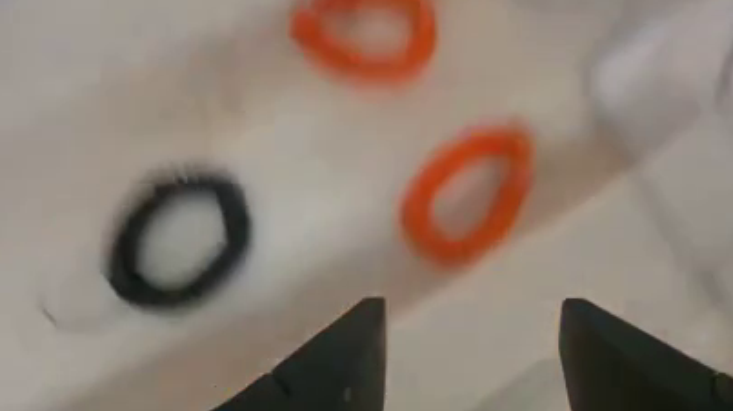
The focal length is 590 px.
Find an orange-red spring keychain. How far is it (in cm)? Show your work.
Location: (495, 140)
Edges: (416, 250), (529, 137)
Apparent span = √((529 - 416)² + (250 - 137)²) = 160 px
Real span ≈ 6.4 cm
Depth = focal length · real span / apparent span = 590 · 6.4 / 160 = 23.6 cm
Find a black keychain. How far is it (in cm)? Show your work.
Location: (195, 184)
Edges: (122, 299), (237, 184)
Apparent span = √((237 - 122)² + (299 - 184)²) = 163 px
Real span ≈ 5.5 cm
Depth = focal length · real span / apparent span = 590 · 5.5 / 163 = 19.9 cm
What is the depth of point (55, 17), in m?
0.210
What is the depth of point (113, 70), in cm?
21.1
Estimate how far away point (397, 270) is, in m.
0.217
